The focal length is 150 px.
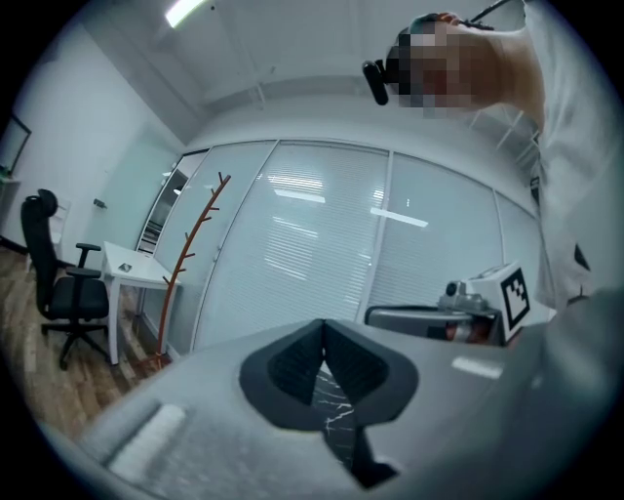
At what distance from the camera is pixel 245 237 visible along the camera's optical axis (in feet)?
3.433

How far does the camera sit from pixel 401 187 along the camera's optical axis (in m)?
0.985

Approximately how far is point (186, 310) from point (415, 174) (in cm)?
222.2

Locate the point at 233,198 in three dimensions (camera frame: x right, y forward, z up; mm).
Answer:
(-726, 1174, 444)

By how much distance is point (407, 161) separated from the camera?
3.422ft

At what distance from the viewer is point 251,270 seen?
0.970 metres

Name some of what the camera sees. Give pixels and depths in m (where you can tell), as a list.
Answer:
- white desk [128,263]
- office chair [69,284]
- coat rack [190,255]: 0.893 m

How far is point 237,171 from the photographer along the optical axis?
127.7 cm

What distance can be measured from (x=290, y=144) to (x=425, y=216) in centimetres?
137.9

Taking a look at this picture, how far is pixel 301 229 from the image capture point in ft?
3.273

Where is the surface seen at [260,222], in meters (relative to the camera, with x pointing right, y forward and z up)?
(-0.411, 1.063, 0.201)

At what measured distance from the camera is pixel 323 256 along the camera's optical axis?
92.6 cm

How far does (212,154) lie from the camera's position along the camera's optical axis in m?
1.489

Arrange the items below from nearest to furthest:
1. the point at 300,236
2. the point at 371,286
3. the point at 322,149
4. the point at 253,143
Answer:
the point at 371,286, the point at 300,236, the point at 322,149, the point at 253,143

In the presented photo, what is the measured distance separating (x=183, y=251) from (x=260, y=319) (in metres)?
0.715

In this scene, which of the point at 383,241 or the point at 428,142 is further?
the point at 428,142

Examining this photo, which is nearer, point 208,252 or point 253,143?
point 208,252

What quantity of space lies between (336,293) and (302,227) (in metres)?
0.492
